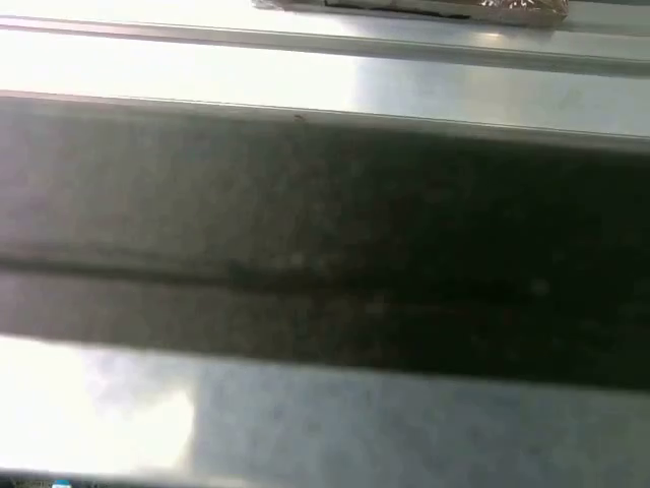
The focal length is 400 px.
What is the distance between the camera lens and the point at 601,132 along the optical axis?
19.6cm

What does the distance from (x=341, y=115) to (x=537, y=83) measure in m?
0.100

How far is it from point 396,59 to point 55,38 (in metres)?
0.176

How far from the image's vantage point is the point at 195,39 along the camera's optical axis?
205mm

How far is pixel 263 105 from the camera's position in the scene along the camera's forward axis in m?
0.201

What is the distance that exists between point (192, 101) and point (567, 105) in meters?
0.187

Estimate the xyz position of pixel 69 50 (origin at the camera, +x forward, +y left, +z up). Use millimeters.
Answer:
(205, 130, 102)

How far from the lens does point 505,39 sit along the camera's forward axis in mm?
202

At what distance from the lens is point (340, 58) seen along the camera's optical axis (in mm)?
203

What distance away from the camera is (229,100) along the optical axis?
0.201 meters

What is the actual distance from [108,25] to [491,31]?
0.643 feet

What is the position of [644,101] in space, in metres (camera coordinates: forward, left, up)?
(0.198, -0.160, 0.073)

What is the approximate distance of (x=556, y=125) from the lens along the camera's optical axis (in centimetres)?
19.8

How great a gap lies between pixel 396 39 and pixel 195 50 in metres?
0.103

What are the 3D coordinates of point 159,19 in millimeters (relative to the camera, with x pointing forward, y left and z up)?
(205, 84, 117)

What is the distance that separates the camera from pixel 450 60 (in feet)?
0.662

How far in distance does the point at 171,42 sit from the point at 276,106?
66 millimetres

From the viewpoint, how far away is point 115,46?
0.205 m
